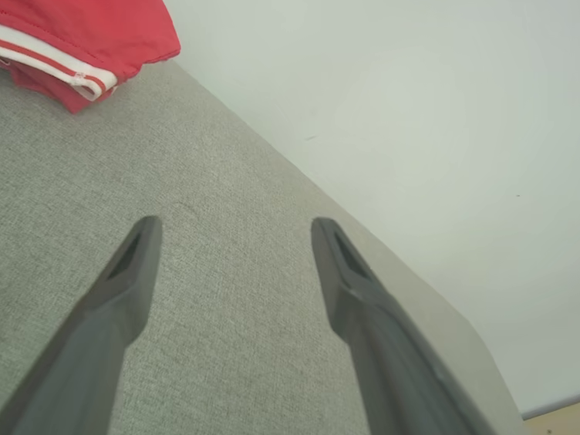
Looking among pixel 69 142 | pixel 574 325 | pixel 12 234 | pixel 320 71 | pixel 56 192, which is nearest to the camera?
pixel 12 234

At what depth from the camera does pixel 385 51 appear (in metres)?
0.614

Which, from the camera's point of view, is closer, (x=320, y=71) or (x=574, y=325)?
(x=320, y=71)

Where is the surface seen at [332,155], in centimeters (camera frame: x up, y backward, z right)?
(11.6, -71.5, 7.6)

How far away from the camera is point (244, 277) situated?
0.858ft

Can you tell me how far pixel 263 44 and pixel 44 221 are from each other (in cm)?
50.5

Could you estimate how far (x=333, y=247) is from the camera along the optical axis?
0.095 meters

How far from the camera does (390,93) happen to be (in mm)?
656

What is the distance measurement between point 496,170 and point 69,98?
2.495 ft

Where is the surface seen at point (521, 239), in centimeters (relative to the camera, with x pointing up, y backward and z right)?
(-4.6, -87.6, 48.6)

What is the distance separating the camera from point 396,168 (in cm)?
74.4

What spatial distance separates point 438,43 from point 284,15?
0.242m

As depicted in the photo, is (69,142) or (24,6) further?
(69,142)

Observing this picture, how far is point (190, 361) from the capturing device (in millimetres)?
195

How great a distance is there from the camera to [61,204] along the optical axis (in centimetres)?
18.1

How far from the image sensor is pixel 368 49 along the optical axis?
0.609 m

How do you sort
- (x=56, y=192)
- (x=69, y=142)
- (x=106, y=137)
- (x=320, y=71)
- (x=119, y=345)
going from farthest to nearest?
(x=320, y=71) > (x=106, y=137) > (x=69, y=142) > (x=56, y=192) > (x=119, y=345)

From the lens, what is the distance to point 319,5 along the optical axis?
1.847 feet

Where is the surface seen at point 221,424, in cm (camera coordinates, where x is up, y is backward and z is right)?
(-11.0, -19.3, -3.6)

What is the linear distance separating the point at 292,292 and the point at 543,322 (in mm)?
1015

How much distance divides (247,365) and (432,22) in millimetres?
585

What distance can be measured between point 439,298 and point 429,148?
0.882 feet

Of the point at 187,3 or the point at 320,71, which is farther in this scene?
the point at 320,71
